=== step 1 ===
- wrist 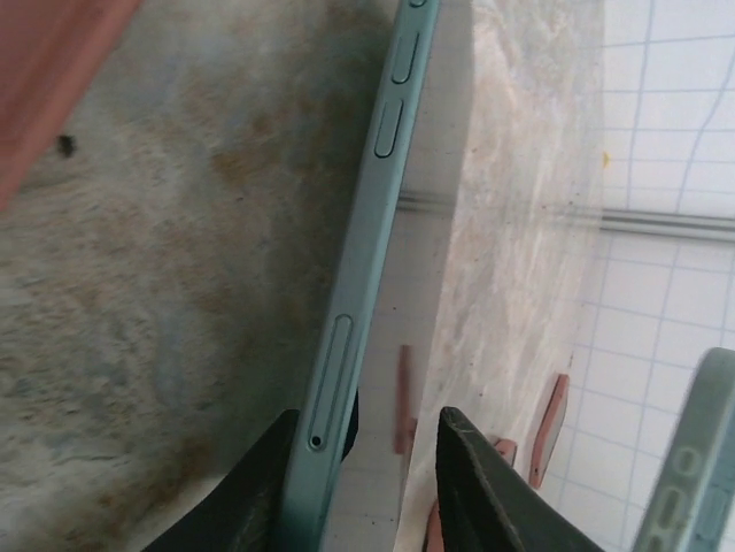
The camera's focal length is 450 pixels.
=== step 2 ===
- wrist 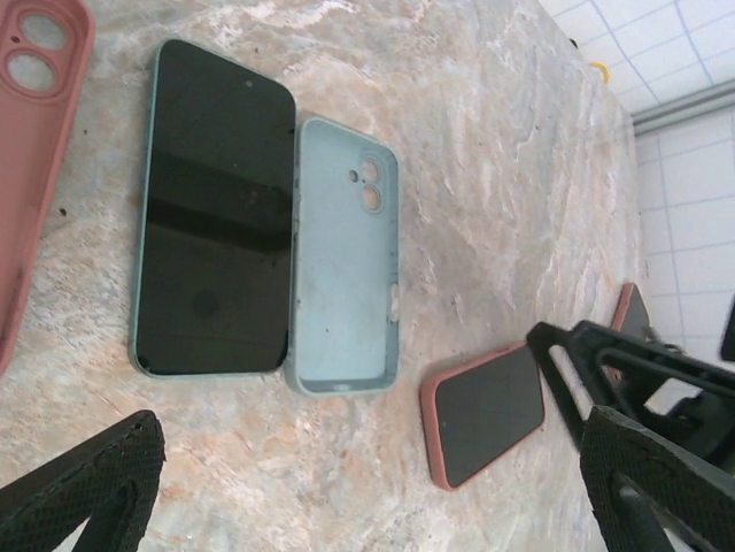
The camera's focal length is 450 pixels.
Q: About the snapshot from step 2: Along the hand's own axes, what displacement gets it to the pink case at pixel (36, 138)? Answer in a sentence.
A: To bring the fingertips to the pink case at pixel (36, 138), the gripper must move 12.0 centimetres to the left, 4.4 centimetres up and 9.5 centimetres forward.
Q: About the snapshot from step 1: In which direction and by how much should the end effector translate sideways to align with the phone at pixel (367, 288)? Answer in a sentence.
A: The arm's lateral step to align the jaws with the phone at pixel (367, 288) is 0.1 centimetres to the left.
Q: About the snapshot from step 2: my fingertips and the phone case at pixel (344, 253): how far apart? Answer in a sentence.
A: Distance from the claw tips to the phone case at pixel (344, 253) is estimated at 17.3 centimetres.
